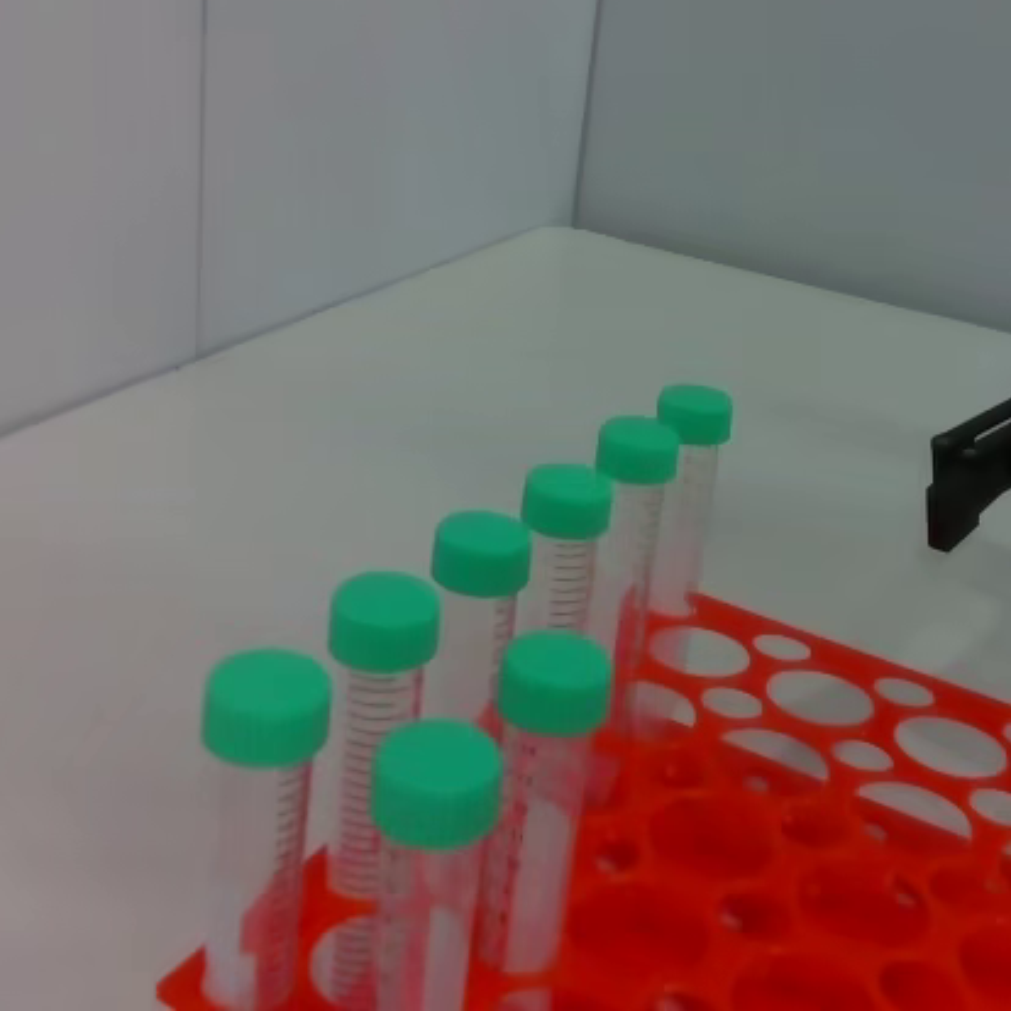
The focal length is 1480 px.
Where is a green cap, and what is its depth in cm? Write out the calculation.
Pixel: (269, 694)
Endpoints: (205, 704), (327, 713)
Span in pixels = √((327 − 205)² + (713 − 704)²) = 122 px
Actual span ≈ 2.0 cm
Depth = focal length × actual span ÷ span in pixels = 1480 × 2.0 ÷ 122 = 24.3 cm
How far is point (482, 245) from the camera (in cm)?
91.1
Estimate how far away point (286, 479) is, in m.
0.59
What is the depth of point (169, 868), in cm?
37.9
